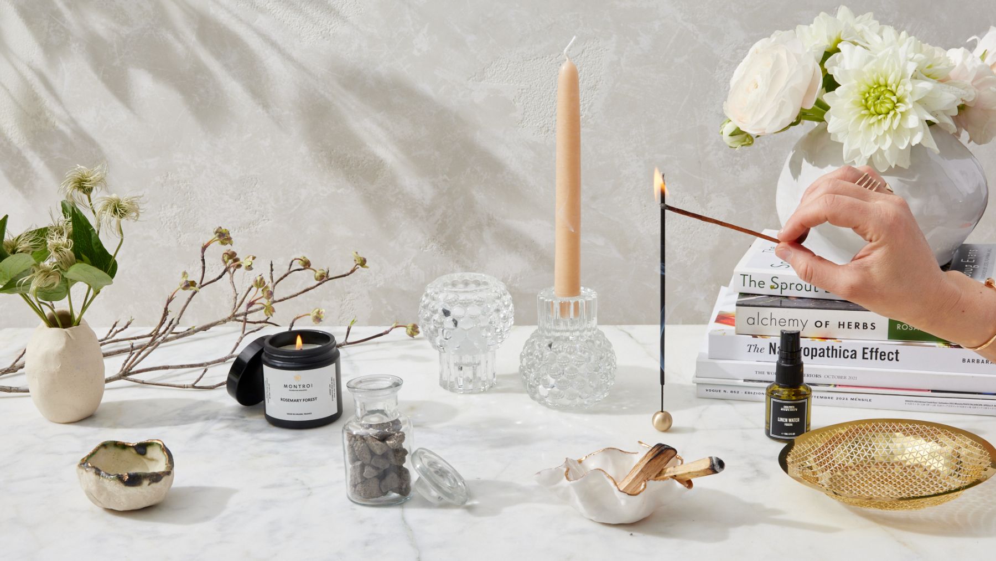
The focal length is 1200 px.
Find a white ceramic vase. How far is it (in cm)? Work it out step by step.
Pixel: (921, 183)
Edges: (779, 188), (988, 197)
Size in pixels = sqrt((988 - 779)^2 + (197 - 188)^2) = 209 px
True size: about 18.7 cm
Depth = focal length * true size / size in pixels = 1200 * 18.7 / 209 = 107.4 cm
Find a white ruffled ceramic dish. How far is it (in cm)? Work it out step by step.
Pixel: (603, 488)
Edges: (536, 476), (679, 496)
Size in pixels = sqrt((679 - 536)^2 + (496 - 476)^2) = 144 px
True size: about 10.7 cm
Depth = focal length * true size / size in pixels = 1200 * 10.7 / 144 = 89.2 cm
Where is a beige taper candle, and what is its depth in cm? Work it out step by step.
Pixel: (567, 184)
Edges: (567, 296), (572, 39)
Size in pixels = sqrt((572 - 567)^2 + (296 - 39)^2) = 257 px
True size: about 22.6 cm
Depth = focal length * true size / size in pixels = 1200 * 22.6 / 257 = 105.5 cm
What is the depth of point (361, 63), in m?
1.416
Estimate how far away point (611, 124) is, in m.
1.417
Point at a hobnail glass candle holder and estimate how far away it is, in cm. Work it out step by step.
Pixel: (567, 353)
Edges: (567, 298), (567, 408)
Size in pixels = 408 - 298 = 110 px
True size: about 10.1 cm
Depth = focal length * true size / size in pixels = 1200 * 10.1 / 110 = 110.2 cm
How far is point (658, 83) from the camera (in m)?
1.400
